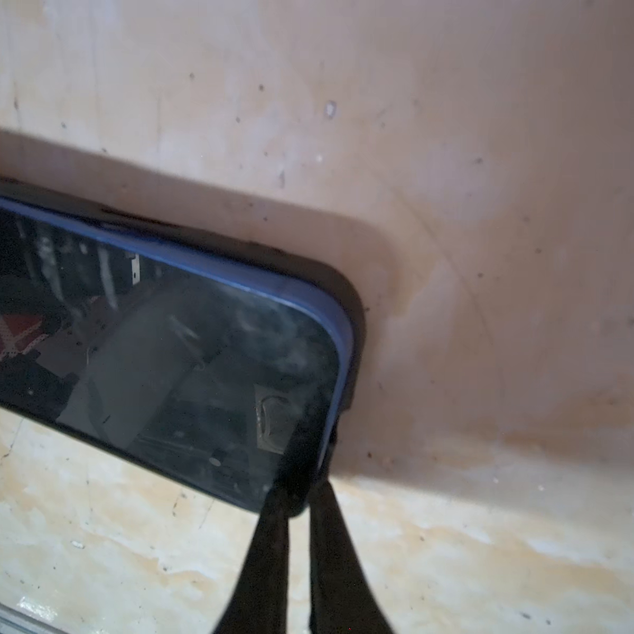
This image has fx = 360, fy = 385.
left/right shift for the black phone case at <351, 329>:
right by 0.5 inches
wrist image vertical delta from the gripper axis to the black phone case at <351, 329>:
up by 2.0 inches
